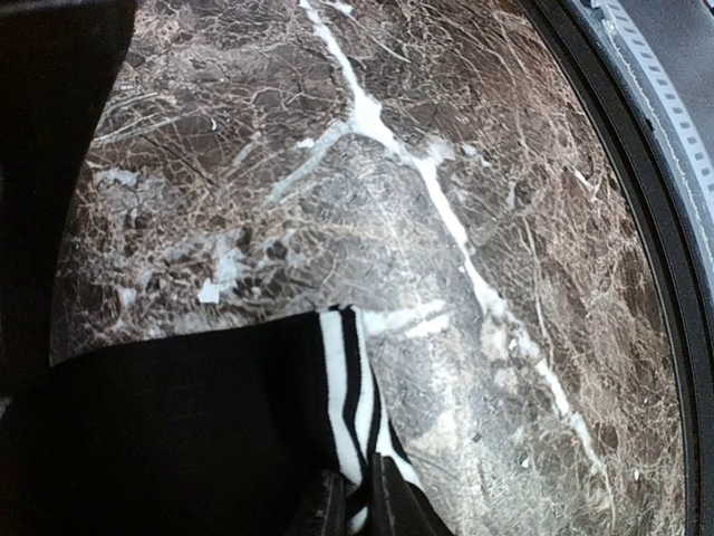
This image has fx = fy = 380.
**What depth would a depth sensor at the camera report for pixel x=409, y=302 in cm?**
11.3 cm

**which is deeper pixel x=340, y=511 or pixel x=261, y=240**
pixel x=261, y=240

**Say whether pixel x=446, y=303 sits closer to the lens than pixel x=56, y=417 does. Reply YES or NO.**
NO

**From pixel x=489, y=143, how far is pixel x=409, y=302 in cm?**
6.8 cm

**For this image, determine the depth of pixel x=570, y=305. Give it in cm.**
12.5 cm

